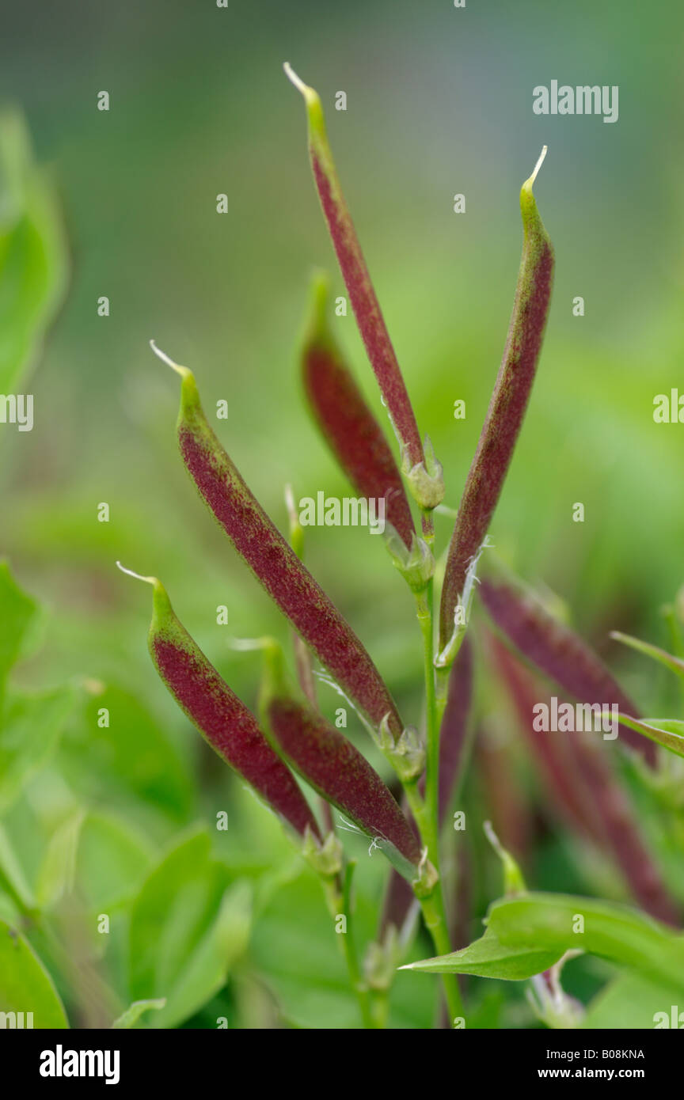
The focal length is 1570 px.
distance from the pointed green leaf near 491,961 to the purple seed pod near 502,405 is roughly 2.3 inches
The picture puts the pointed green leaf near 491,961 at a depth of 6.6 inches.
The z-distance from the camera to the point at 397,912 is 7.7 inches.
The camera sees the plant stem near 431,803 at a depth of 6.8 inches.
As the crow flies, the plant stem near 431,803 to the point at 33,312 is 4.2 inches.
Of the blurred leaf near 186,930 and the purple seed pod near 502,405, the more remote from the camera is the blurred leaf.
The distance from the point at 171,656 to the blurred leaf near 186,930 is 2.2 inches.
